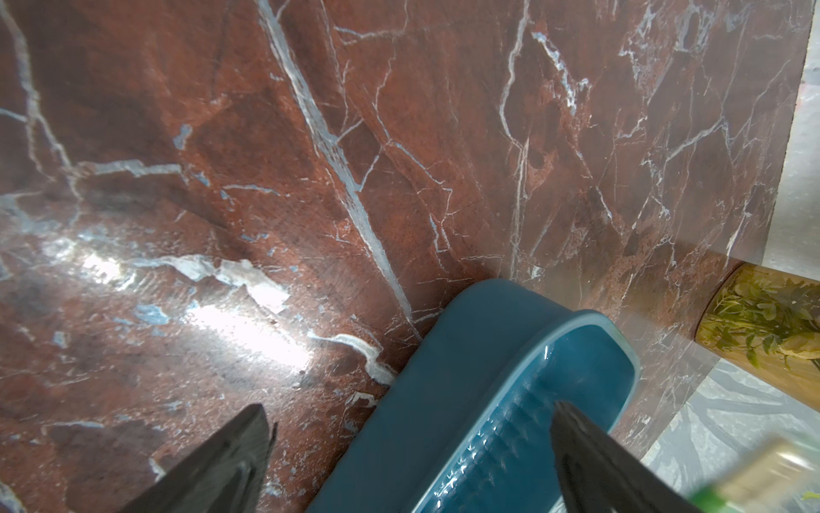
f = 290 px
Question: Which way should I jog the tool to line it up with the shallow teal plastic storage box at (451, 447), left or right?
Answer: right

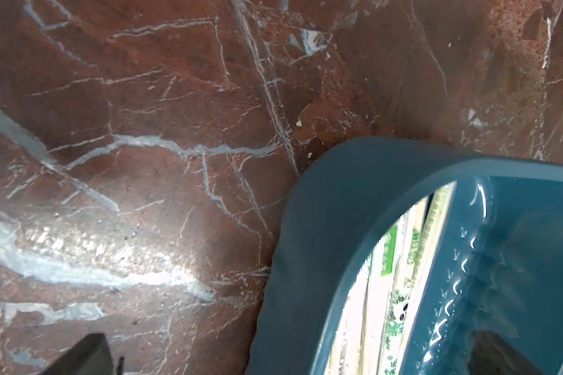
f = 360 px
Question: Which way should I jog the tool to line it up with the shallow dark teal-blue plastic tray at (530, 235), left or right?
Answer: right

